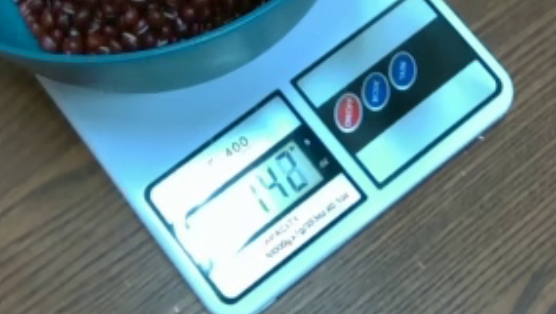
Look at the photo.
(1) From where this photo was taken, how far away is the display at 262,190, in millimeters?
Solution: 245 millimeters
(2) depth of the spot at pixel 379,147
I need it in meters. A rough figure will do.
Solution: 0.25 meters
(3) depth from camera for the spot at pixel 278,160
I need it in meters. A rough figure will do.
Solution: 0.25 meters
